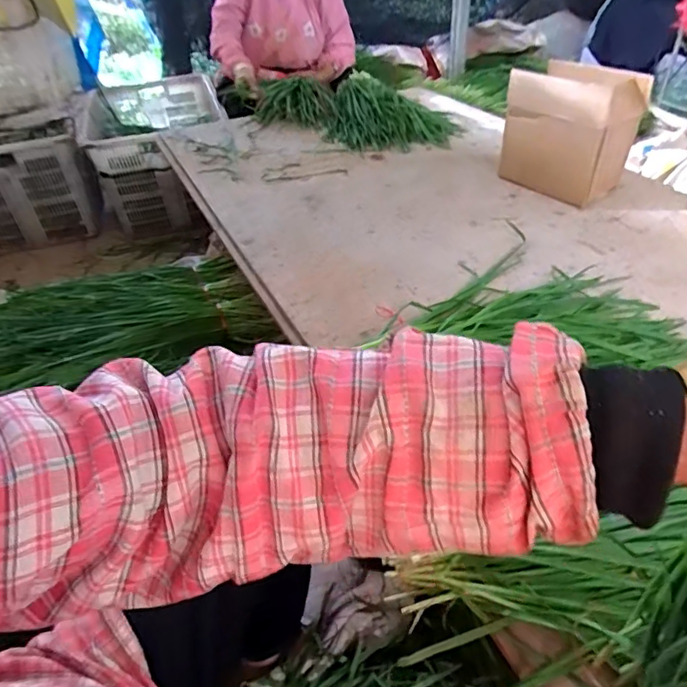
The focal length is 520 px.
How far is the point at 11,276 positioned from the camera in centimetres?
171.9

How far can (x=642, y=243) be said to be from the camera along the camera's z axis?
37.65 inches

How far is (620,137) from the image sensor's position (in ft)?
3.372

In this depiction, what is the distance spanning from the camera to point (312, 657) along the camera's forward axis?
651mm

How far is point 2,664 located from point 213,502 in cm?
33.8

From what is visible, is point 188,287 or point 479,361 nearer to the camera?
point 479,361

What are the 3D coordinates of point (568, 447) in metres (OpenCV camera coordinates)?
(0.088, 0.040, 0.204)

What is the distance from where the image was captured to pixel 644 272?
2.906ft

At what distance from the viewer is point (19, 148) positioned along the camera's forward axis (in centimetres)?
154.6

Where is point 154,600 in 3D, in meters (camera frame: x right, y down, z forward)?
(-0.101, 0.138, 0.281)

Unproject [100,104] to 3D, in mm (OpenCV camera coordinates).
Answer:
(-866, -850, 1868)

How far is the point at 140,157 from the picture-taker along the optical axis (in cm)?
160.1

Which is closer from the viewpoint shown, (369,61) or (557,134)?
(557,134)

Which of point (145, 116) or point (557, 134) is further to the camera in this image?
point (145, 116)

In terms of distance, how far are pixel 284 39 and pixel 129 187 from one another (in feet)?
2.432

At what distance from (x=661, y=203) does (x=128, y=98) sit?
6.548 feet

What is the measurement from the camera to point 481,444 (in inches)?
8.64

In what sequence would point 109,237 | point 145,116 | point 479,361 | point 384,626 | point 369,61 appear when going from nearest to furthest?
1. point 479,361
2. point 384,626
3. point 109,237
4. point 145,116
5. point 369,61

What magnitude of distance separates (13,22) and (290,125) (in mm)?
937

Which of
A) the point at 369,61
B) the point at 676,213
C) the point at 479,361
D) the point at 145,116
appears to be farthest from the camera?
the point at 369,61

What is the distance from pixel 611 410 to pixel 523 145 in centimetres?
104.0

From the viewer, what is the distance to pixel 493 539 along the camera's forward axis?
23.8cm

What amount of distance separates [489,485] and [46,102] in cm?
197.6
